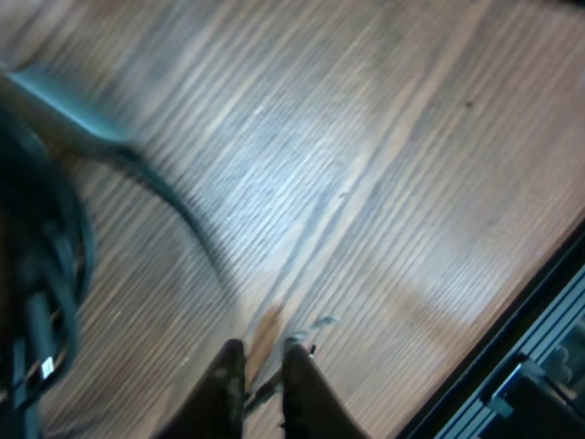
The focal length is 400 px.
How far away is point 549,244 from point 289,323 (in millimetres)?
206

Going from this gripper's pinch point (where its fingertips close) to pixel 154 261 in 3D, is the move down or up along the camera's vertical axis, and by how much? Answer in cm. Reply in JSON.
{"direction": "up", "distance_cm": 1.8}

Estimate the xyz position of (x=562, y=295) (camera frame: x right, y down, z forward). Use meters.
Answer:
(0.190, 0.054, 0.288)

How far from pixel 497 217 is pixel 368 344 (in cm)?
10.7

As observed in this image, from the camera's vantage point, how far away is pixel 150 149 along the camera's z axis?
127 millimetres

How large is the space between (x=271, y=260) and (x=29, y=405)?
0.10 m

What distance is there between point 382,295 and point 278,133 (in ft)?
0.38

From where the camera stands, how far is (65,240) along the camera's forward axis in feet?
0.41

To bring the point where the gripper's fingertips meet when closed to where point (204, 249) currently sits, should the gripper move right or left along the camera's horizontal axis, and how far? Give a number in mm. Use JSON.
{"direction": "left", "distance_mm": 28}

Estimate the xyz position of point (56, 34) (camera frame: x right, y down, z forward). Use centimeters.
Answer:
(-6.4, -5.0, 10.3)

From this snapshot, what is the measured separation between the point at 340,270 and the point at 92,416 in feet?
0.42

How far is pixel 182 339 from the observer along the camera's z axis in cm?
16.8

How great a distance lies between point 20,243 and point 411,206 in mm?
167

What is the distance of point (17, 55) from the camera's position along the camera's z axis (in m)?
0.10

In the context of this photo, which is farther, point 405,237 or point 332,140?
point 405,237

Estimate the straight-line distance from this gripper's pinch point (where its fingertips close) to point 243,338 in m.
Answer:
0.09

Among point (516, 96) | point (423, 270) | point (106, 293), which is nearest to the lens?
point (106, 293)

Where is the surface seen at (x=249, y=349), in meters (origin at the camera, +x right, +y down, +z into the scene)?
(-0.021, 0.062, 0.189)

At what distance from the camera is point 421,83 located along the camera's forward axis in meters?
0.17

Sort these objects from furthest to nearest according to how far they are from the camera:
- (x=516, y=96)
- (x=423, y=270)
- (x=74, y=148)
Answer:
(x=423, y=270), (x=516, y=96), (x=74, y=148)

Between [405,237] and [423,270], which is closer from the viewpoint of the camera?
[405,237]

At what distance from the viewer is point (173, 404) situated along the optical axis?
0.18m

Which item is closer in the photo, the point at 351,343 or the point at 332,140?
the point at 332,140

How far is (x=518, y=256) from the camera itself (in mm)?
273

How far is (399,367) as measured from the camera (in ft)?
0.86

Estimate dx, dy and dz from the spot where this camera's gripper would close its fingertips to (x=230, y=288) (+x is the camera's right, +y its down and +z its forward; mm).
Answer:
(-20, -5, 73)

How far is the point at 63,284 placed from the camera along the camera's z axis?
12.8 centimetres
